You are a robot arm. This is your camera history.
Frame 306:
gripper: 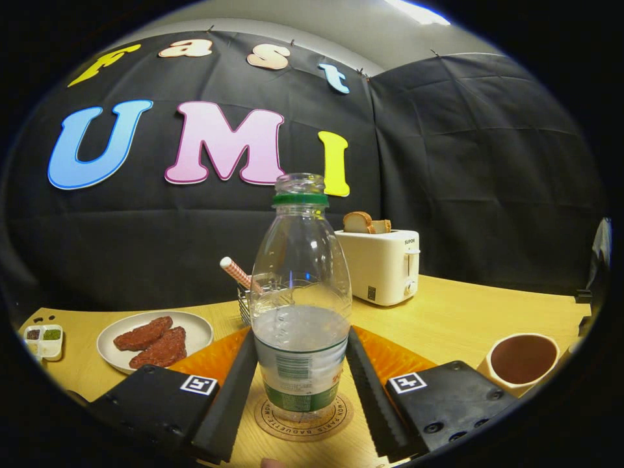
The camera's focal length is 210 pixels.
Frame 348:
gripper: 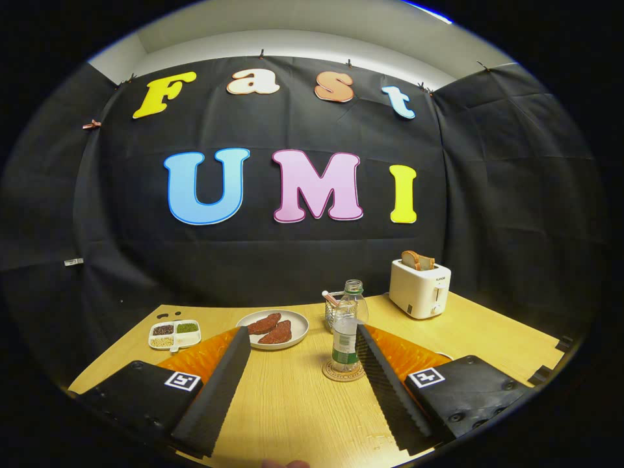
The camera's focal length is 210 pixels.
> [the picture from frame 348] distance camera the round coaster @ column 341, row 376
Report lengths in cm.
30.9 cm
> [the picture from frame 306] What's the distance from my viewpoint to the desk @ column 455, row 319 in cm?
28.7 cm
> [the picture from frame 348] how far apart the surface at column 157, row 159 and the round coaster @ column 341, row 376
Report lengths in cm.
91.6 cm
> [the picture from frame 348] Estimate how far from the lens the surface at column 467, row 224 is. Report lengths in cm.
90.0 cm
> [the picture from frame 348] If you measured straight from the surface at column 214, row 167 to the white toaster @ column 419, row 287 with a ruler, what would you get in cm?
77.4 cm
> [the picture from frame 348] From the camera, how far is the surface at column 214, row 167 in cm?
64.4 cm
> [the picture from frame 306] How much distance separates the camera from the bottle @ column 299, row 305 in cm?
10.1 cm
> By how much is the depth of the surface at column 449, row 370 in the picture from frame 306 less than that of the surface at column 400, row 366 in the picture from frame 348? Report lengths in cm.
2.0 cm
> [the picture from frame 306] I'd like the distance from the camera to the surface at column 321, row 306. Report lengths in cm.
10.3 cm
